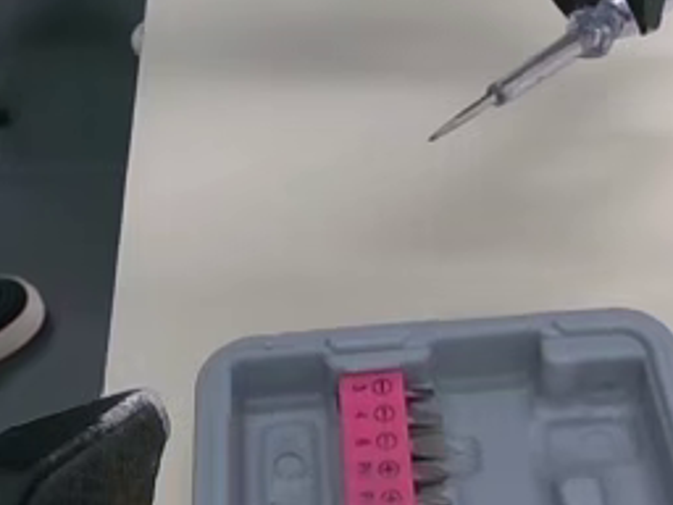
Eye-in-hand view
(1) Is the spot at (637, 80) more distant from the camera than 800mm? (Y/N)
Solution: N
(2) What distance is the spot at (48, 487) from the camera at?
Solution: Roughly 7.4cm
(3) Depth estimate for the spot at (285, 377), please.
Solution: Roughly 25.6cm
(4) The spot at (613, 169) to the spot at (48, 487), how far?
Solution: Roughly 26.6cm
